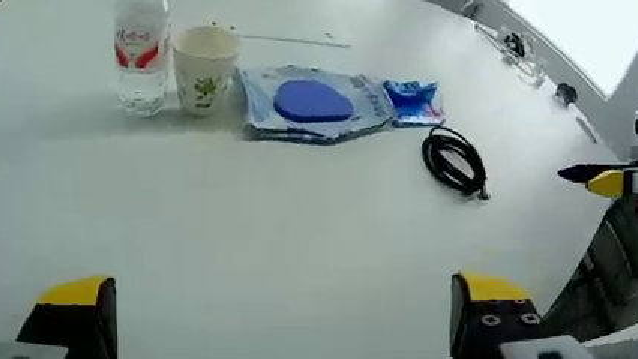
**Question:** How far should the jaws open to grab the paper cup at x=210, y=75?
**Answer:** 2.3 in

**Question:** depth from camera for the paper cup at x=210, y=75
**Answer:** 12.0 in

